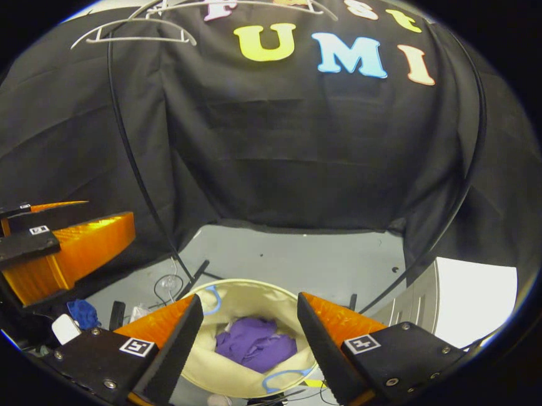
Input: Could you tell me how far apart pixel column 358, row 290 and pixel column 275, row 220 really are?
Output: Best guess: 29.7in.
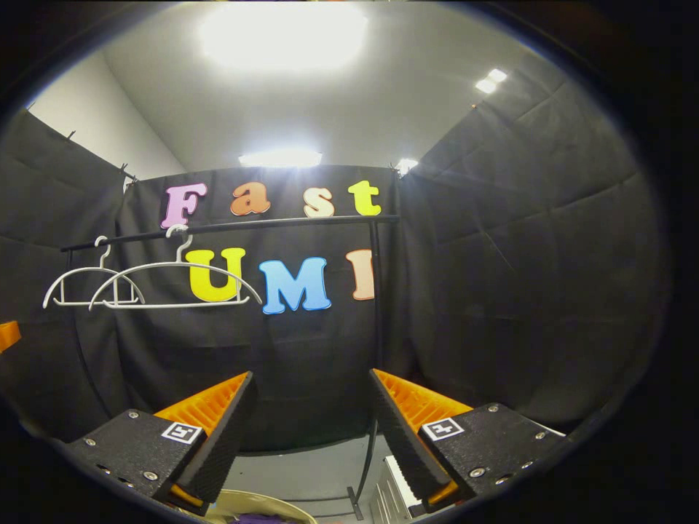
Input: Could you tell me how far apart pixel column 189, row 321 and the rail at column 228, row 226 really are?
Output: Best guess: 31.7in.
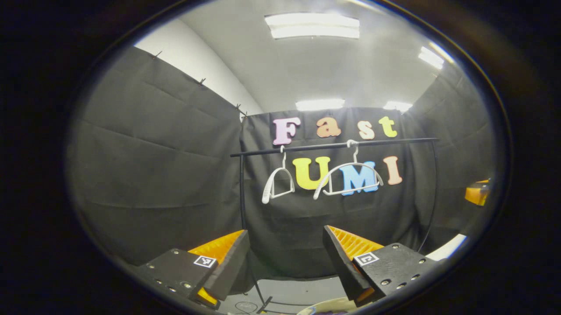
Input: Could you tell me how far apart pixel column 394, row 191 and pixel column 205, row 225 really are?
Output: Best guess: 57.8in.
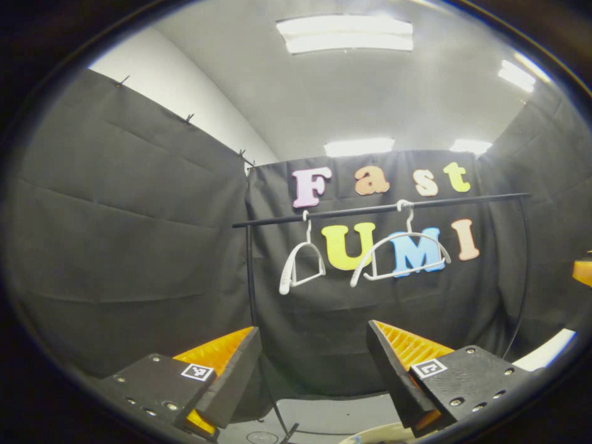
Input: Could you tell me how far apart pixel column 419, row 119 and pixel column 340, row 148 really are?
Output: Best guess: 52.8in.
